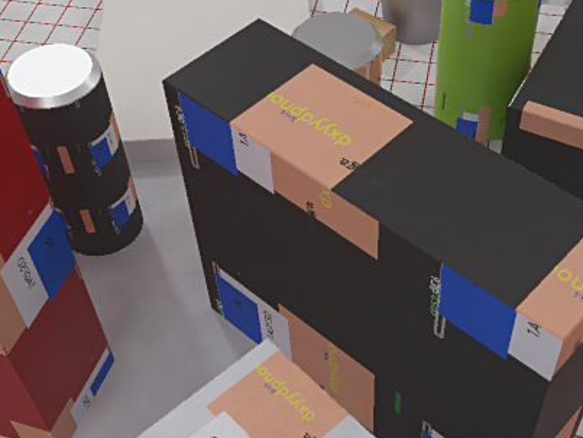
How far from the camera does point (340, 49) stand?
50.0cm

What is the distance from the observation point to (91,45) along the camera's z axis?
28.94 inches

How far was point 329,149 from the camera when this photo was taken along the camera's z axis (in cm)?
38.2

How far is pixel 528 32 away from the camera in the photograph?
0.57 meters

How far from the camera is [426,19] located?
0.69m

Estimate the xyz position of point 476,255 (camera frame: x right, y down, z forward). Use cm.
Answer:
(7.1, 1.4, 33.9)

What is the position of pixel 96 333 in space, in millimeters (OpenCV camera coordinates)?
(-108, 64, 500)

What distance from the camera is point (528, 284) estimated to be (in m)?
0.33

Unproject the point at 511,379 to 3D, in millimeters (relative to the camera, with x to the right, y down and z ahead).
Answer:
(88, 64, 351)

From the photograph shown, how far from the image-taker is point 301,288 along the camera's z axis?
0.44m

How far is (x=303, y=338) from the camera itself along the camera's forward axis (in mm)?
479

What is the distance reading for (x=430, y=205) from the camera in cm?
35.7
